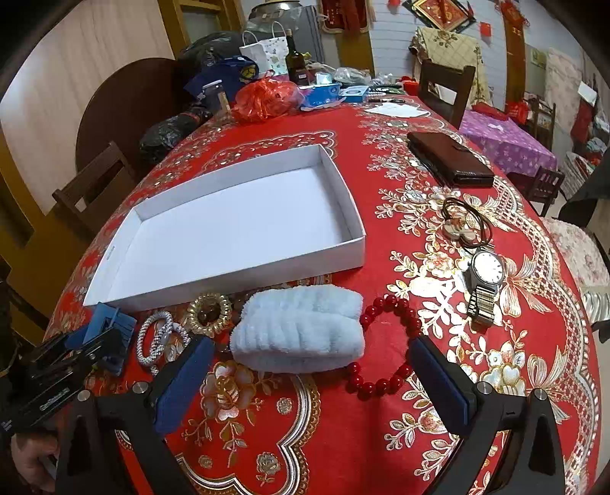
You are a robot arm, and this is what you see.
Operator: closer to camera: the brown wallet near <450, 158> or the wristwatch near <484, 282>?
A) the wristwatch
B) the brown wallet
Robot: A) the wristwatch
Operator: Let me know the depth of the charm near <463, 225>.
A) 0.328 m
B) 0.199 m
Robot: B) 0.199 m
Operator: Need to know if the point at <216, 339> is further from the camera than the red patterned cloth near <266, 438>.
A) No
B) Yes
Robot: B) Yes
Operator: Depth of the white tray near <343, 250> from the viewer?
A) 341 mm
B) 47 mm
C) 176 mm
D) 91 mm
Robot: C) 176 mm
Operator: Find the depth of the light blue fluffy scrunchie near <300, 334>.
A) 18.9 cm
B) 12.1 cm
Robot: B) 12.1 cm
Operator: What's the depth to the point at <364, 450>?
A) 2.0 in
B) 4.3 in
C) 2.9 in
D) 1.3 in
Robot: B) 4.3 in
